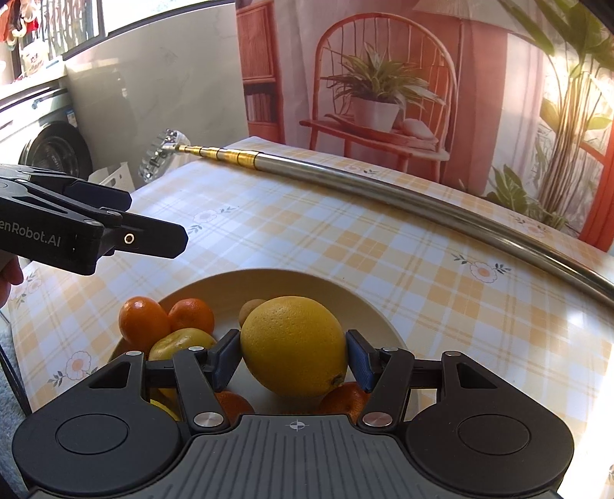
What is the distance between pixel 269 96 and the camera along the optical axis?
2.755 ft

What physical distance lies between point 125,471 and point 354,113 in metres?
0.836

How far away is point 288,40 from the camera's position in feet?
2.171

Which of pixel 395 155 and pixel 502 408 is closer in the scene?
pixel 502 408

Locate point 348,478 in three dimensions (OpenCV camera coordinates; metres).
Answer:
(0.010, 0.037, 0.041)

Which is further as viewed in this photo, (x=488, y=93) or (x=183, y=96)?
(x=183, y=96)

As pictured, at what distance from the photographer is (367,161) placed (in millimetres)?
767

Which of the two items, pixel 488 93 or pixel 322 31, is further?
pixel 322 31

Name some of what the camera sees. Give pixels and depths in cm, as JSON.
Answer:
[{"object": "oranges", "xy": [144, 321], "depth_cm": 16.1}, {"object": "bowl", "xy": [307, 282], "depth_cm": 21.1}, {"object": "lemon", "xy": [294, 346], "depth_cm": 11.4}]

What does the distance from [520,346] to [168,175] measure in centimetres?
54.9

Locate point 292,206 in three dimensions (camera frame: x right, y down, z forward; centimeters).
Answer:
(-0.1, -7.4, 34.3)

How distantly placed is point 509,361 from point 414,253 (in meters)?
0.141

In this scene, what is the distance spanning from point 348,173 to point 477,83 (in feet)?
1.482

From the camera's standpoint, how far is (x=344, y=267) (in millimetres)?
258

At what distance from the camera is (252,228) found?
315 millimetres

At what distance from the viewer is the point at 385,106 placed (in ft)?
2.070

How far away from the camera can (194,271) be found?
0.874 ft

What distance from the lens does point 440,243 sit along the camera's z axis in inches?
10.93
